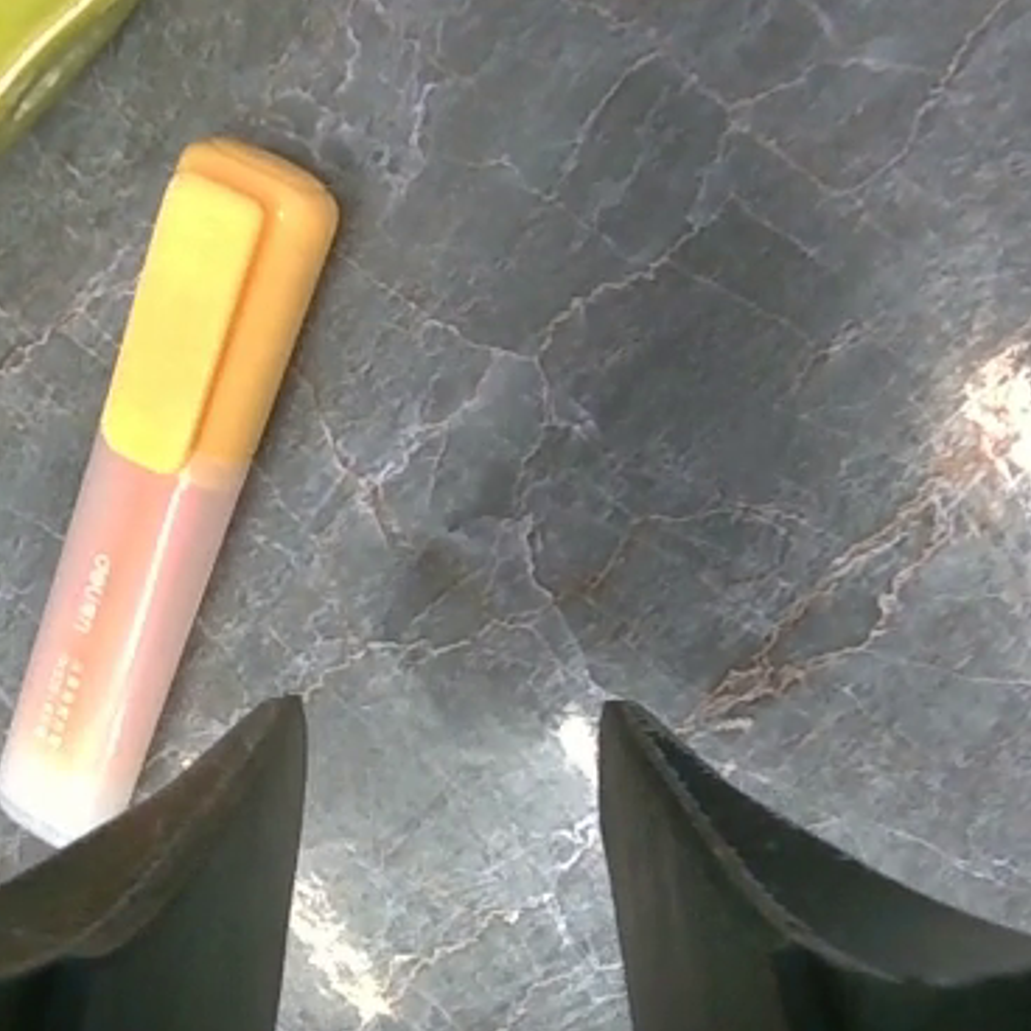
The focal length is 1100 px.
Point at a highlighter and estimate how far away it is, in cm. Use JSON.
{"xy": [242, 233], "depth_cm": 14.1}
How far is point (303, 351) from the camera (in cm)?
16.2
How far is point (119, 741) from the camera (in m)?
0.178
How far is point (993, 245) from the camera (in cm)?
13.2
